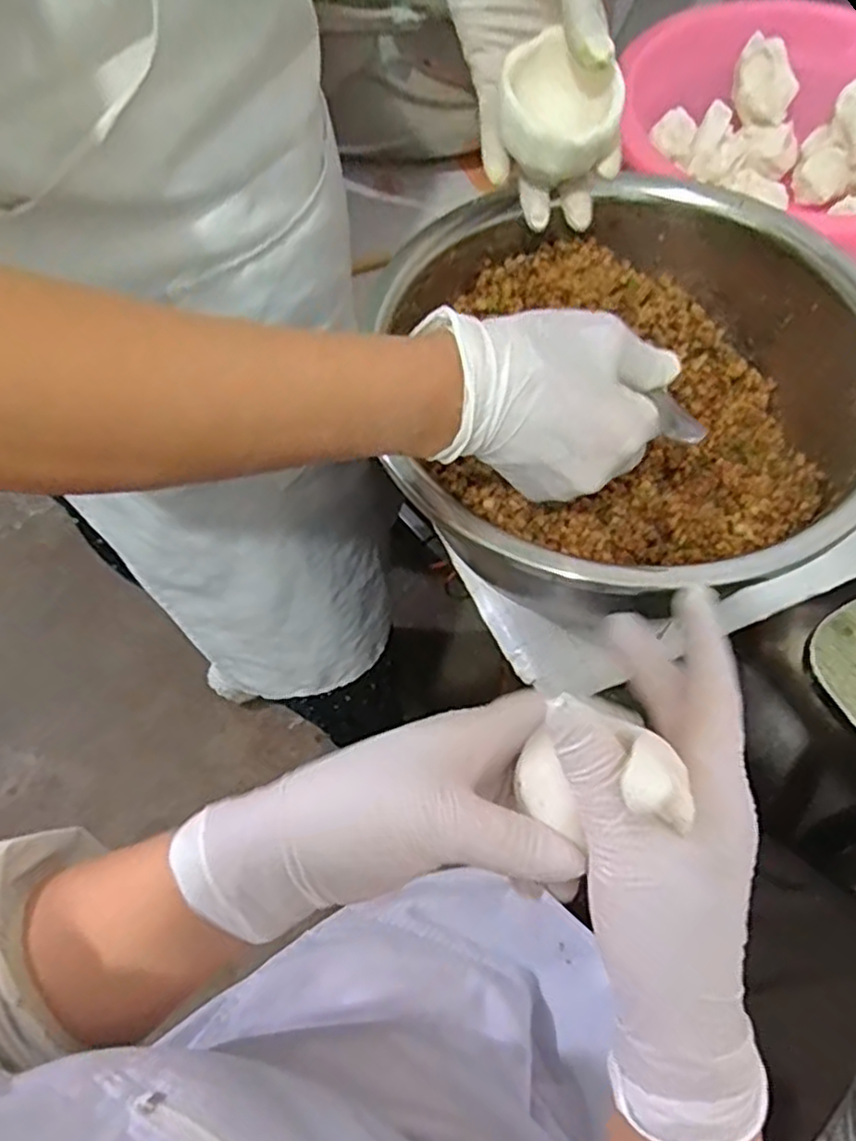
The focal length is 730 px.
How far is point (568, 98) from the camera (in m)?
0.370
